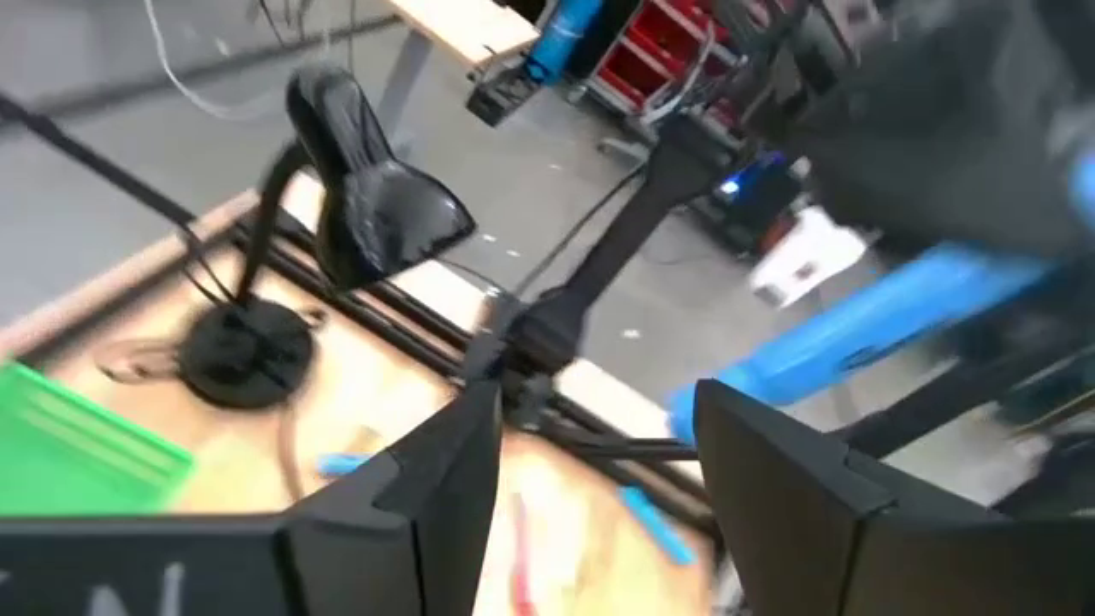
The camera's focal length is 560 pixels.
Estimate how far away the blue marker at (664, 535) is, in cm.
69.6
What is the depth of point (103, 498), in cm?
42.4
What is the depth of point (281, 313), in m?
0.572
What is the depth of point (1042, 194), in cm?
12.8
